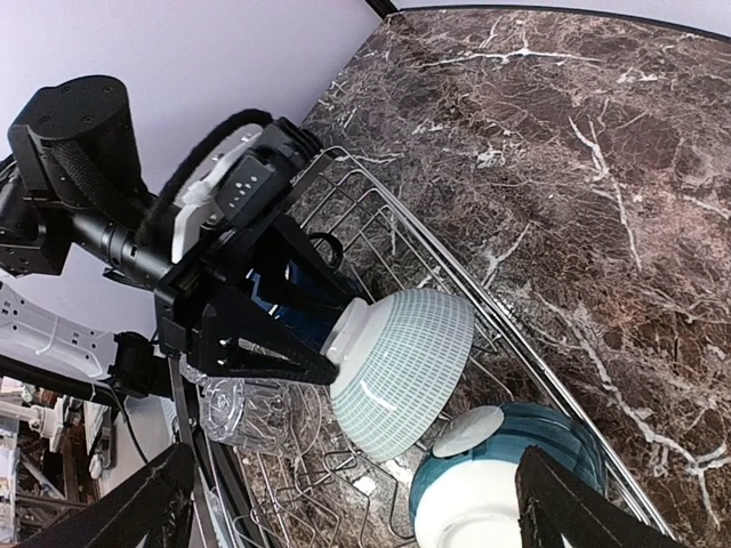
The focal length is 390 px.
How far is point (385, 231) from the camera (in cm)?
42.6
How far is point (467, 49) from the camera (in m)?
0.452
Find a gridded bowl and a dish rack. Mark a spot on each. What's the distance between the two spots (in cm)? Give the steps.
Gridded bowl: at (400, 348), depth ≈ 18.6 cm
Dish rack: at (326, 497), depth ≈ 34.2 cm
Difference across the image ≈ 19.0 cm
Depth difference = 34.2 - 18.6 = 15.6 cm
Total distance = √(difference across the image² + depth difference²) = √(19.0² + 15.6²) = 24.6 cm
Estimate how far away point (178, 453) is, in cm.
8.7
